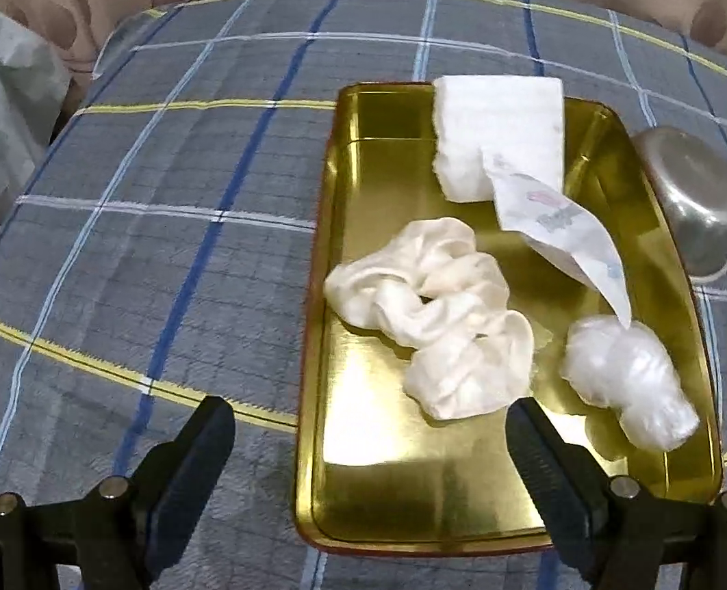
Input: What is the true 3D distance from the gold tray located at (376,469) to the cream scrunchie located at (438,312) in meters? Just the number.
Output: 0.075
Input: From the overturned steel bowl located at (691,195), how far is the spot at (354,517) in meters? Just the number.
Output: 0.259
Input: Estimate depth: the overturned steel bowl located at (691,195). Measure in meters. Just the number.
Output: 0.193
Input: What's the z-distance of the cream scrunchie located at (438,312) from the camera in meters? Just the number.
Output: 0.173
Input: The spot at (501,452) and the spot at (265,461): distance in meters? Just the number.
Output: 0.108
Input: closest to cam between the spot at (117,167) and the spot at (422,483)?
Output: spot at (422,483)
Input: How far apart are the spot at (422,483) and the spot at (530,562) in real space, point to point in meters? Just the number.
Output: 0.065
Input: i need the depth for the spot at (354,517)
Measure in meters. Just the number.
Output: 0.166
